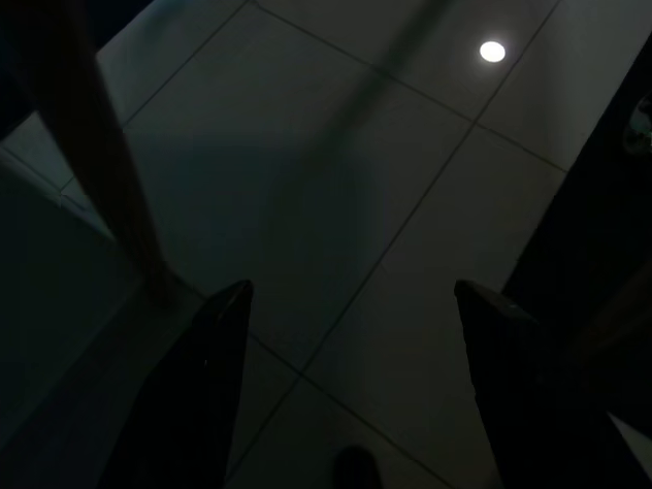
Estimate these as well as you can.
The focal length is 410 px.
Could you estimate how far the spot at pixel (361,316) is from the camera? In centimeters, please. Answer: 71.0 cm
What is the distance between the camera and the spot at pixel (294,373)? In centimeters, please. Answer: 68.5 cm
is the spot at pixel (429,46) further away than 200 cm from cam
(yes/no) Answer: No
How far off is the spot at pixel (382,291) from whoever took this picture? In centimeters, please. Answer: 72.4 cm
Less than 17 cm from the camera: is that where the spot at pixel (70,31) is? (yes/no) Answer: No
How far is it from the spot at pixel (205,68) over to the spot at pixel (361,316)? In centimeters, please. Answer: 61.7 cm
